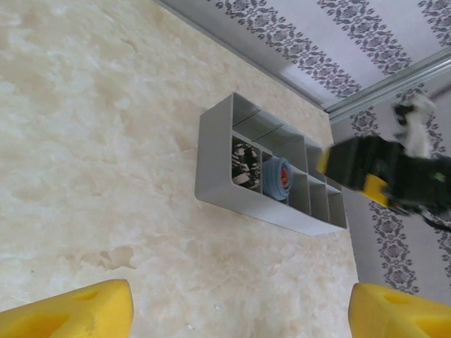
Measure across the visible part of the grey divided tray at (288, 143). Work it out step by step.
Physical size ≈ 17.7 cm
Opposite edges: (258, 218), (288, 125)
Size in pixels = √((288 − 258)² + (218 − 125)²) = 98 px
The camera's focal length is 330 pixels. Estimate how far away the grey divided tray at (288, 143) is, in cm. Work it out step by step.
Depth = focal length × physical size ÷ size in pixels = 330 × 17.7 ÷ 98 = 59.6 cm
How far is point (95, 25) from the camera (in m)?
0.44
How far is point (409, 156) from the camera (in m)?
0.35
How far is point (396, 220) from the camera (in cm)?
78.2
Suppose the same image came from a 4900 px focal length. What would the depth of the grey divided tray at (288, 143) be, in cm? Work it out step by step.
Depth = focal length × physical size ÷ size in pixels = 4900 × 17.7 ÷ 98 = 885.0 cm
